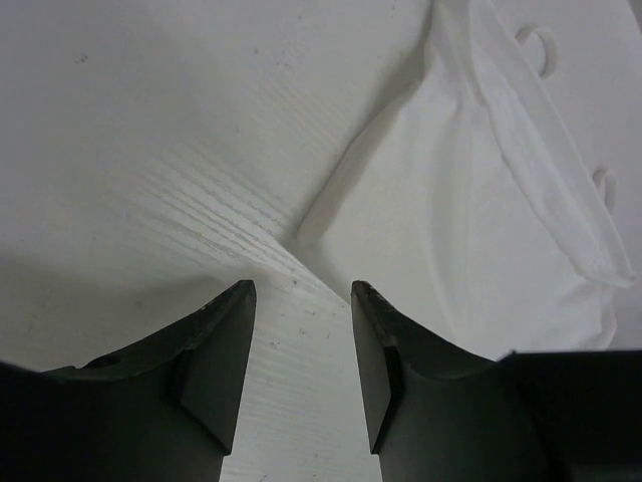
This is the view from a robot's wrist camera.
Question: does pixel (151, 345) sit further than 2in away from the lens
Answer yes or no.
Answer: Yes.

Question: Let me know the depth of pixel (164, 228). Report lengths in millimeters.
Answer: From the viewpoint of this photo, pixel (164, 228) is 149mm away.

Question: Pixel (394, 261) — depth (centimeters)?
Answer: Looking through the camera, pixel (394, 261) is about 21.8cm away.

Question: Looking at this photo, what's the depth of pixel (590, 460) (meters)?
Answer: The camera sees pixel (590, 460) at a depth of 0.029m.

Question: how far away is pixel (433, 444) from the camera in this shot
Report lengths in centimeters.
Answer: The depth of pixel (433, 444) is 5.9cm.

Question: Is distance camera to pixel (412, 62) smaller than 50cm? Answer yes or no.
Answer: Yes.

